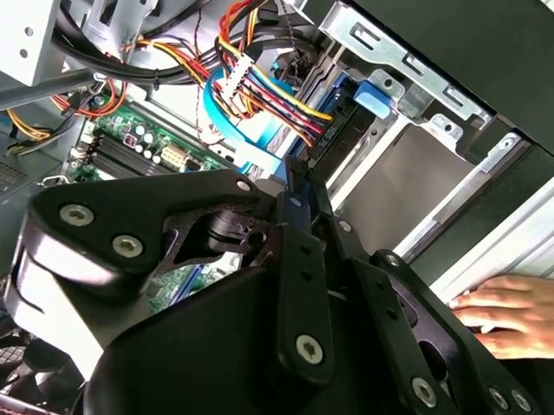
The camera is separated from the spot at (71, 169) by thirteen inches.
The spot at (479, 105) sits six inches from the camera.
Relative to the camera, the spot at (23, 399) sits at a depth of eleven inches.
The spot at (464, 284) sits sixteen inches from the camera.
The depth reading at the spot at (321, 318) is three inches.
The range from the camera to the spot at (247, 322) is three inches.
